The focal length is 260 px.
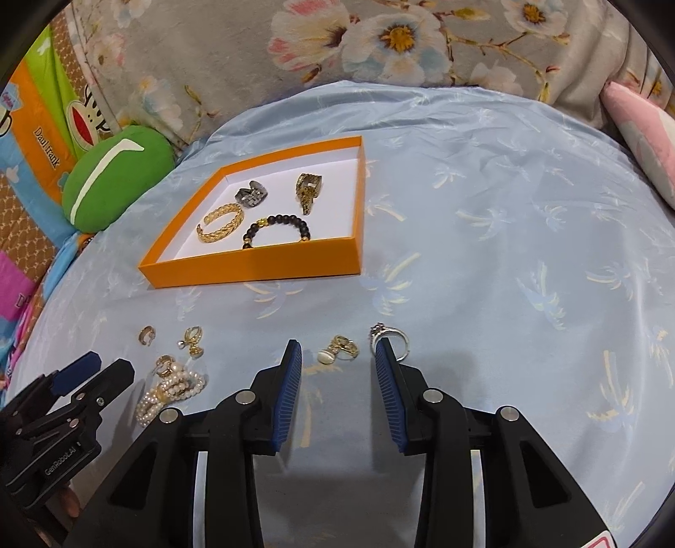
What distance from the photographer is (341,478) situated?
0.09 meters

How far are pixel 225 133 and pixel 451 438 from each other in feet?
2.12

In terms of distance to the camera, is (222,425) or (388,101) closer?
(222,425)

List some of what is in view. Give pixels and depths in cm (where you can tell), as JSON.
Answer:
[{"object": "silver watch", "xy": [251, 194], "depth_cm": 26.9}, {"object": "orange box", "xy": [262, 263], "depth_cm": 17.4}, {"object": "pink pillow", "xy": [645, 130]}, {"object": "green cushion", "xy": [113, 177]}, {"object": "gold hoop earring", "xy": [146, 336]}, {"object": "black bead bracelet", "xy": [278, 225]}]

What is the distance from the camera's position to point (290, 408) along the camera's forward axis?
8.9cm

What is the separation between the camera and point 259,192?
0.27 meters

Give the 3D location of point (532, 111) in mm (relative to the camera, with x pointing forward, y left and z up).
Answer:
(315, -374, 333)

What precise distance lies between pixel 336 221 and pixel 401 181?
89mm

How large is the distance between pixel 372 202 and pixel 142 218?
424mm

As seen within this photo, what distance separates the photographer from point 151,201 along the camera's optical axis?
41.6 centimetres

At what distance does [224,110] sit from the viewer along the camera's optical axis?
47.9cm

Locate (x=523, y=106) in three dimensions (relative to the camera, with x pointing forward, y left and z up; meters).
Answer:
(0.328, -0.368, 0.354)

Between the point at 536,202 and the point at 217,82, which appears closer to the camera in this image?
the point at 536,202

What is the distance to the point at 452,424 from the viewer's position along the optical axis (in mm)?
62

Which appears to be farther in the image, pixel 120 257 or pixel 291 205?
pixel 120 257

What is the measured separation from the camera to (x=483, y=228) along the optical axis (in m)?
0.18

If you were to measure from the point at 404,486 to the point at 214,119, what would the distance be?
0.72 meters

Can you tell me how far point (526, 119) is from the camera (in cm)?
30.0
